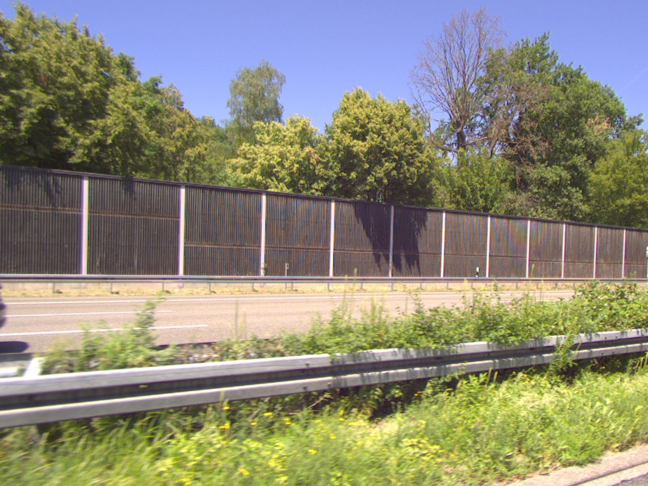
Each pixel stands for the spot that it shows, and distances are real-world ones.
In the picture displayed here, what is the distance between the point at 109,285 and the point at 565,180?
46.5 meters

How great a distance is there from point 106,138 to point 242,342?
20336 millimetres

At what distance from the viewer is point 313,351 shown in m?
3.96

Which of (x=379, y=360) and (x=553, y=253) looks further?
(x=553, y=253)

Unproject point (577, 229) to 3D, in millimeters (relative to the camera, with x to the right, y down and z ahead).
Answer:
(19969, -1018, 36734)

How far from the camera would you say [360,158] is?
87.5 feet

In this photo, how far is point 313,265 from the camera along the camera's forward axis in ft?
86.9

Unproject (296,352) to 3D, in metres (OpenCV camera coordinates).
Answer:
(-0.22, 0.87, 3.96)

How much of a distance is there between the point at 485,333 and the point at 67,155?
77.0 ft

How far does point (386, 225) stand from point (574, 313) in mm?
23001

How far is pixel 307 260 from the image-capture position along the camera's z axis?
26.2 meters

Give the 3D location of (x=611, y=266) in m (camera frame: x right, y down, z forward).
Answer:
(24.22, 1.84, 38.94)

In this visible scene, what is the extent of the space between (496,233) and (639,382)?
28914 mm

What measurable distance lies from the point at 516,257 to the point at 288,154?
18090mm

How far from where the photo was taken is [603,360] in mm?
6160

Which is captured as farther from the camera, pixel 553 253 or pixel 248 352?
pixel 553 253

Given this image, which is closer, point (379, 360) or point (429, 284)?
point (379, 360)

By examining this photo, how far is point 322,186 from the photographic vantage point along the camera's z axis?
29086mm

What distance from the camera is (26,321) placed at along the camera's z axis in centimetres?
667

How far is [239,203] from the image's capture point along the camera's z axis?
24554 millimetres

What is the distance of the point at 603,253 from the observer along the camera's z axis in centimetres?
3834

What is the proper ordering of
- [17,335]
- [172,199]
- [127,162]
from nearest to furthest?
[17,335], [172,199], [127,162]

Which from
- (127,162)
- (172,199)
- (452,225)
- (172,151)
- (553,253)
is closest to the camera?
(172,199)
